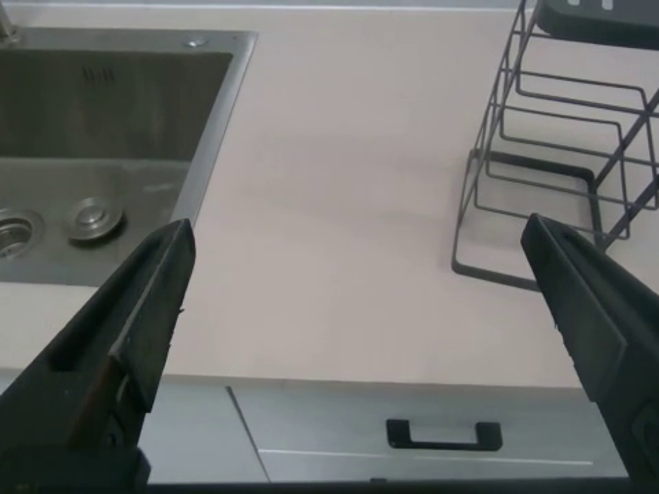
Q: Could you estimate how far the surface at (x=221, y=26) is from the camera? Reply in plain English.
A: The surface at (x=221, y=26) appears at a camera distance of 60.1 cm.
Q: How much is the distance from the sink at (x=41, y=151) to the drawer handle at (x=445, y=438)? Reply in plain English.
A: The distance from the sink at (x=41, y=151) to the drawer handle at (x=445, y=438) is 65.5 cm.
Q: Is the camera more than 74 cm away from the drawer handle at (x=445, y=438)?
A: No.
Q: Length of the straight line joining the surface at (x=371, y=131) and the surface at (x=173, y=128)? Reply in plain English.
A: From the surface at (x=371, y=131) to the surface at (x=173, y=128) it is 30.0 cm.
